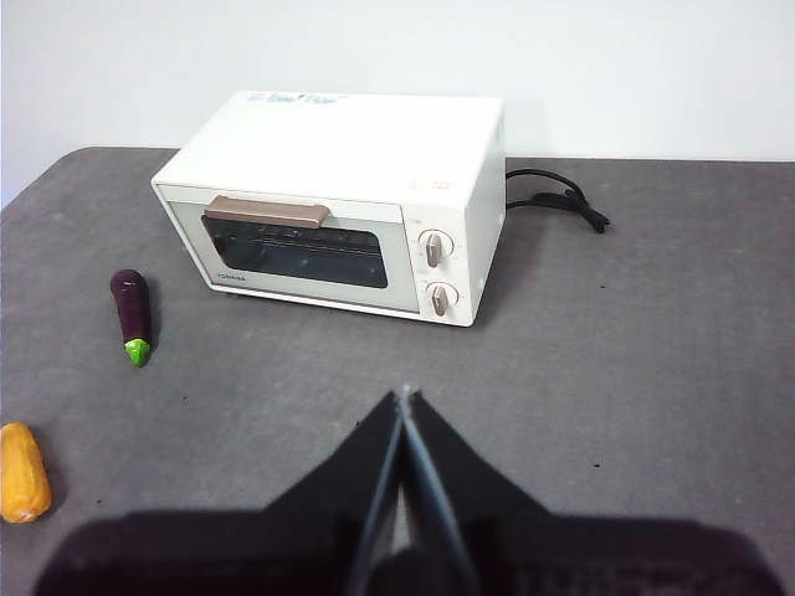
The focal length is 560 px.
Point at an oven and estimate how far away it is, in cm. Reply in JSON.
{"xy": [360, 149], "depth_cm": 61.6}
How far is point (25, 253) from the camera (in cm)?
89.7
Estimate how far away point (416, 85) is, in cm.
88.0
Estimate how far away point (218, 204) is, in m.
0.608
